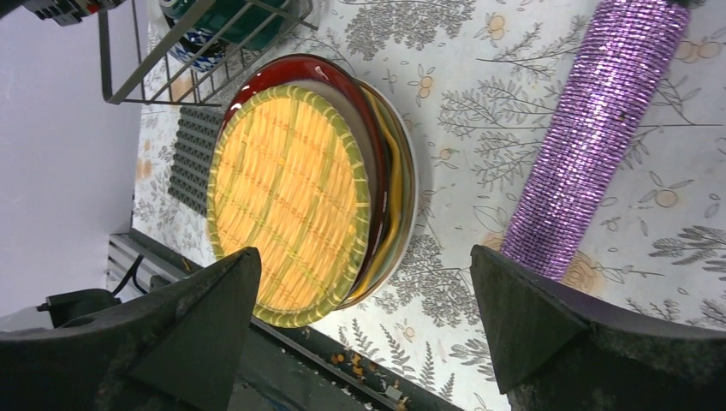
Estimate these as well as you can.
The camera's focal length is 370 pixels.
In camera coordinates, the purple glitter cylinder @ x=600, y=137 has a depth of 18.1 centimetres.
In camera coordinates, the yellow woven-look plate @ x=287, y=193 has a depth of 28.6 centimetres.
In camera coordinates, the spot at x=349, y=310 has a depth of 32.7 centimetres.
In camera coordinates, the spot at x=156, y=149 has a depth of 57.1 centimetres.
In camera coordinates, the spot at x=413, y=180 has a depth of 25.6 centimetres.
In camera coordinates, the spot at x=150, y=261 has a depth of 56.5 centimetres.
